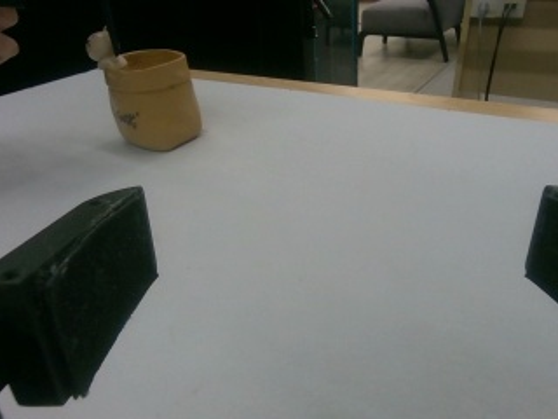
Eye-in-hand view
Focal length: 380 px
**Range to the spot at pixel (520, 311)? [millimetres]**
172 mm

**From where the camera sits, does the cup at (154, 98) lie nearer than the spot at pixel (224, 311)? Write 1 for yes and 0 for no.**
0

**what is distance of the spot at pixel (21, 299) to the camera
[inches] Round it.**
2 in

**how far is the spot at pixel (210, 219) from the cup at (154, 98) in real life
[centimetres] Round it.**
14 cm

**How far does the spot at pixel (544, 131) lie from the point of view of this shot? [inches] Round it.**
13 in

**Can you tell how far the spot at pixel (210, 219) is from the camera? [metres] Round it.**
0.27 m

